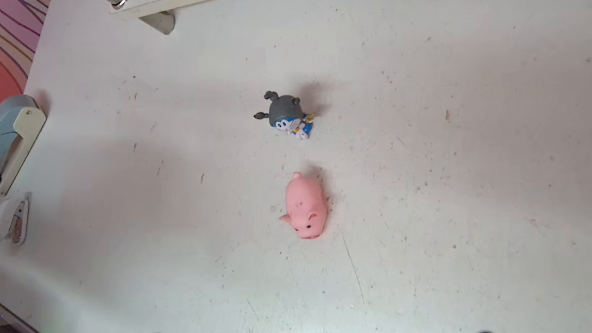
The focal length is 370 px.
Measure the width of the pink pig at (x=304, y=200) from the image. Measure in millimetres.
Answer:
Approximately 34 millimeters.
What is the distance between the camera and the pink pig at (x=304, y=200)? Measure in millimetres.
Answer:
The pink pig at (x=304, y=200) sits about 294 millimeters away.
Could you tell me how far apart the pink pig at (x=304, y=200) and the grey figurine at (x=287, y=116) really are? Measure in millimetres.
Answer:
Close to 66 millimeters.
